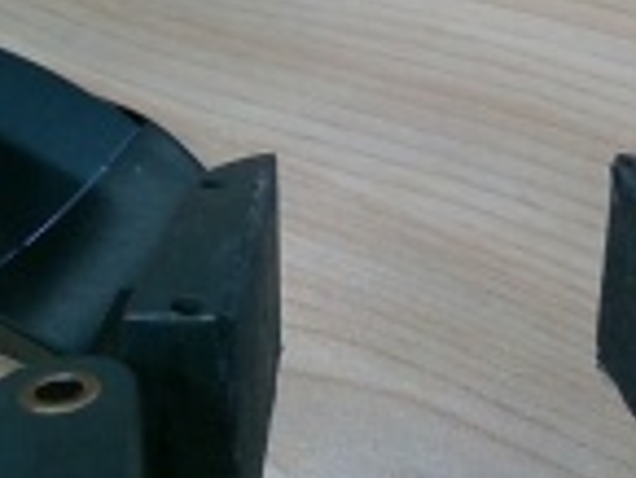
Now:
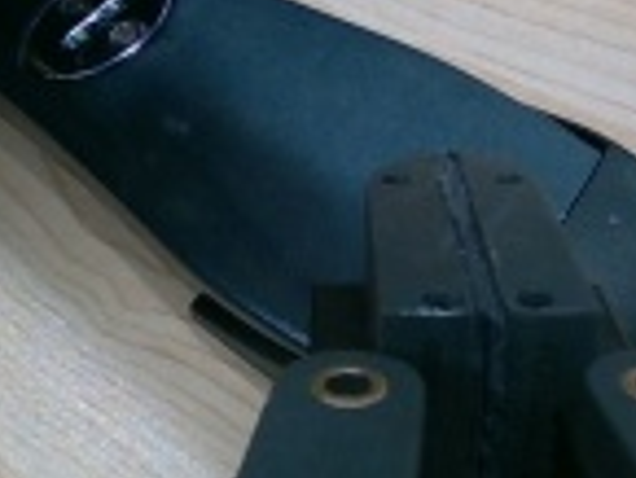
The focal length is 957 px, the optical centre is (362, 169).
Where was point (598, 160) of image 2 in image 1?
[138, 132]
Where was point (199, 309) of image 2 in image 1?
out of view
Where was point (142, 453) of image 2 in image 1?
out of view
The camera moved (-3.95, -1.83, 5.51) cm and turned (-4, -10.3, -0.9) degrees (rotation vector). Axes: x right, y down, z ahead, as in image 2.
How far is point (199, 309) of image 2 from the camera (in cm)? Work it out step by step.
Same point in image 1: out of view, so can't triangulate
Depth by eye: about 13.1 cm
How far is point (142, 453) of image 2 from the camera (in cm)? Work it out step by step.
Same point in image 1: out of view, so can't triangulate
Depth by eye: about 12.6 cm
